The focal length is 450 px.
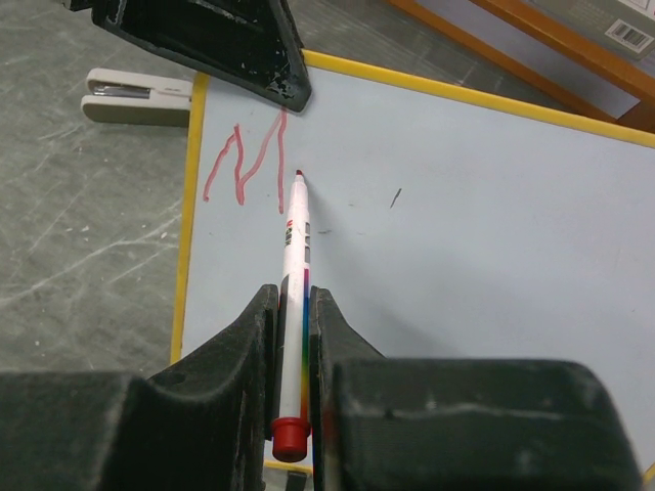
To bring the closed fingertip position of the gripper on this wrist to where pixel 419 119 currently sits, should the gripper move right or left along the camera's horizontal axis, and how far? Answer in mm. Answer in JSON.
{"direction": "right", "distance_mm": 51}

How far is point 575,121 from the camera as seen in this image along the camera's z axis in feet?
0.65

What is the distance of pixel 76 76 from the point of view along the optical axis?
441 mm

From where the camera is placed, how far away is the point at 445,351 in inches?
10.44

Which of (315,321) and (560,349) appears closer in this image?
(315,321)

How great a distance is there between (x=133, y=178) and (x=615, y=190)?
378 millimetres

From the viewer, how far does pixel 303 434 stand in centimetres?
10.9

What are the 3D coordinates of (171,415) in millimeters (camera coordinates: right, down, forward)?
(-17, 18, 46)

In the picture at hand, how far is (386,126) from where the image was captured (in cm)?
20.2

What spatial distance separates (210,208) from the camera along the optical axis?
8.85 inches

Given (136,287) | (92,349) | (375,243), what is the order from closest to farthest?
(375,243) < (92,349) < (136,287)

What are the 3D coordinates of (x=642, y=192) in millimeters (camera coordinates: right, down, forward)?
(149, -25, 212)

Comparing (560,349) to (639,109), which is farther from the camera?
(639,109)

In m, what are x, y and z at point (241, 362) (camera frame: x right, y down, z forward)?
(-0.017, 0.023, 0.086)

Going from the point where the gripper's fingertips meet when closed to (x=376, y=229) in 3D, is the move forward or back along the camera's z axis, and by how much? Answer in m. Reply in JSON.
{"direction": "forward", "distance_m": 0.079}

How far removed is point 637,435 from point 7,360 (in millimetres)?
451

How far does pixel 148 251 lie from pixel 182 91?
0.16 meters

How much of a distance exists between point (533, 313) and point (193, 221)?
0.19 metres

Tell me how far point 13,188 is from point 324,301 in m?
0.38

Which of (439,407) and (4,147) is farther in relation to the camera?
(4,147)

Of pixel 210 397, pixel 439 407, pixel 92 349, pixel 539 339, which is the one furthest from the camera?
pixel 92 349

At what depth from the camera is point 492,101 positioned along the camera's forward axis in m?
0.20

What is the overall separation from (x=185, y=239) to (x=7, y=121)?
12.15 inches

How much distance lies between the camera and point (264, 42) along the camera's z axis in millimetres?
183

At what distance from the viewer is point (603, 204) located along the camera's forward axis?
0.22m

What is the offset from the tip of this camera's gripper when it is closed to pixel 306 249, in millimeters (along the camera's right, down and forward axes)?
(2, -17, 15)

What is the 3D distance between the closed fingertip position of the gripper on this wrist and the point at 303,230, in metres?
0.03
